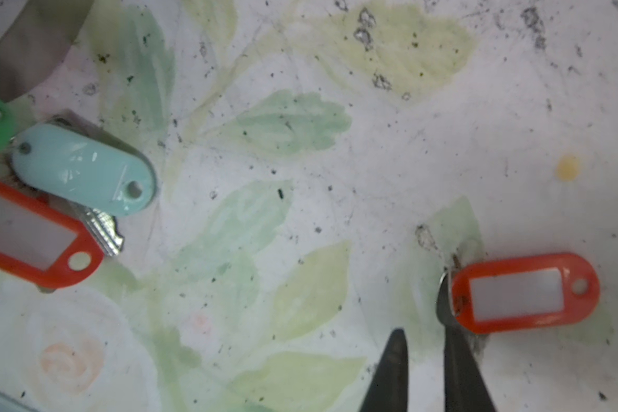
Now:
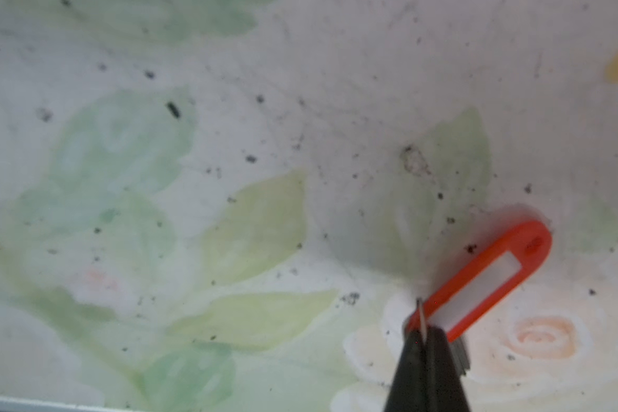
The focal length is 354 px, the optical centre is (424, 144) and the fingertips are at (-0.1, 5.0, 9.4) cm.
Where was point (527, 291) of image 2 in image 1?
[533, 385]
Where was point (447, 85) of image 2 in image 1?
[446, 181]
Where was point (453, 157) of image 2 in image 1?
[453, 236]
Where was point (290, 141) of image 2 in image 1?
[344, 217]
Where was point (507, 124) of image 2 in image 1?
[490, 211]
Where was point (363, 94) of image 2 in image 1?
[391, 186]
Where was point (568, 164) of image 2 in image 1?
[544, 246]
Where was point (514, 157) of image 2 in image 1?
[500, 238]
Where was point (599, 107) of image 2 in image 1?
[558, 199]
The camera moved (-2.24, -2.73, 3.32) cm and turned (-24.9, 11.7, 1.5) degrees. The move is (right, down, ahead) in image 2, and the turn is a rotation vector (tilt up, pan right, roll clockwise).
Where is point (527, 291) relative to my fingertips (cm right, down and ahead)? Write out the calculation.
Same point in image 1: (533, 385)
Lens distortion: small
Without the rotation = (533, 385) rotated by (24.9, -11.7, -1.5) degrees = (449, 196)
Disparity in y = 196 - 291 = -95 px
Pixels from centre = 196 - 144 = 52 px
Depth = (focal length * move down - pixels from centre * move ahead) / disparity = (354 * (-2.73) - 52 * 3.32) / (-95) = (-966.42 - 172.64) / (-95) = -1139.06 / (-95) = 12.0 cm
Right of the camera ~ 3.5 cm
Down from the camera ~ 4.6 cm
Offset = (right, down, depth) - fingertips = (3.5, 4.6, 12.0) - (-0.1, 5.0, 9.4) = (3.6, -0.4, 2.6) cm
Between the fingers? no
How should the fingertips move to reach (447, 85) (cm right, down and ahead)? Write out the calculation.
Same point in image 1: (446, 181)
Lens distortion: small
Without the rotation = (446, 181) rotated by (24.9, -11.7, -1.5) degrees = (370, 22)
Disparity in x = 370 - 447 = -77 px
Pixels from centre = 370 - 424 = -54 px
Depth = (focal length * move right - pixels from centre * move ahead) / disparity = (354 * (-2.24) - (-54) * 3.32) / (-77) = (-792.96 - (-179.28)) / (-77) = -613.68 / (-77) = 8.0 cm
Right of the camera = (x - centre x) * depth / focal length = (447 - 424) * 8.0 / 354 = 0.5 cm
Down from the camera = (y - centre y) * depth / focal length = (85 - 144) * 8.0 / 354 = -1.3 cm
Offset = (right, down, depth) - fingertips = (0.5, -1.3, 8.0) - (-0.1, 5.0, 9.4) = (0.6, -6.3, -1.4) cm
Between the fingers? no
